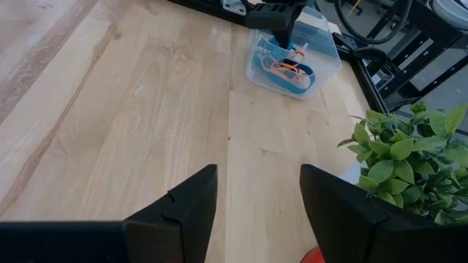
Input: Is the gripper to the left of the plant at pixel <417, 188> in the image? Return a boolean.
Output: True
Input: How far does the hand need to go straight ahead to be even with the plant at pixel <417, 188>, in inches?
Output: 3.8 inches more.
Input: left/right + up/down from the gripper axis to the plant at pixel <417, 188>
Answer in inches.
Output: The gripper should go 6.4 inches to the right and 2.9 inches down.
